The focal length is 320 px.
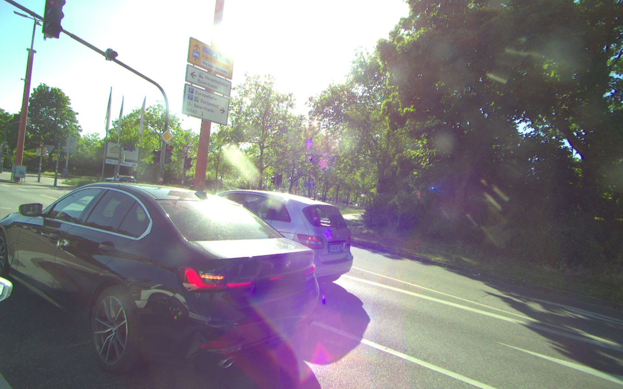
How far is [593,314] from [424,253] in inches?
220

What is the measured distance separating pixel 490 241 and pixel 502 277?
307cm

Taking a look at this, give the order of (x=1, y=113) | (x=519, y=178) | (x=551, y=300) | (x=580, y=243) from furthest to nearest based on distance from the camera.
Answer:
(x=1, y=113), (x=519, y=178), (x=580, y=243), (x=551, y=300)

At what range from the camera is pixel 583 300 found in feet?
26.7

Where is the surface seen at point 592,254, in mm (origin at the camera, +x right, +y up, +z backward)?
(9164, -1606, -10484)

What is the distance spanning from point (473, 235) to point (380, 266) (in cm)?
600

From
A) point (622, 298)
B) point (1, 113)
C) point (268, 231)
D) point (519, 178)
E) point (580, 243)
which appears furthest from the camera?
point (1, 113)

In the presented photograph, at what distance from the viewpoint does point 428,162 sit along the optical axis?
1373cm

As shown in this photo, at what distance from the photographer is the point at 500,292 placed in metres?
7.87

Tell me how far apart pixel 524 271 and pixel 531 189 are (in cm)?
559

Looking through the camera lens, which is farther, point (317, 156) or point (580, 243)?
point (317, 156)

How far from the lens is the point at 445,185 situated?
658 inches

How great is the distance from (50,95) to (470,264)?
68.3m

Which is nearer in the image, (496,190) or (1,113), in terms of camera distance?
(496,190)

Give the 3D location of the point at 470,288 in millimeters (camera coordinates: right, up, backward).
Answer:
(3857, -2006, -7806)

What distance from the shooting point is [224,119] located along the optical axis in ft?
44.8

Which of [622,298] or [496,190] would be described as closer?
[622,298]

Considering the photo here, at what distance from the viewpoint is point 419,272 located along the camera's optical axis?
9.06 meters

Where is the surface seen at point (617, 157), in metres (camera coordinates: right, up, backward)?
(8.69, 1.26, -9.12)

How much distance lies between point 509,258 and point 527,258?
54 centimetres

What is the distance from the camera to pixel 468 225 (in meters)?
14.3

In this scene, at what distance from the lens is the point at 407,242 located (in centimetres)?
1408

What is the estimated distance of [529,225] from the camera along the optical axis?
1228cm
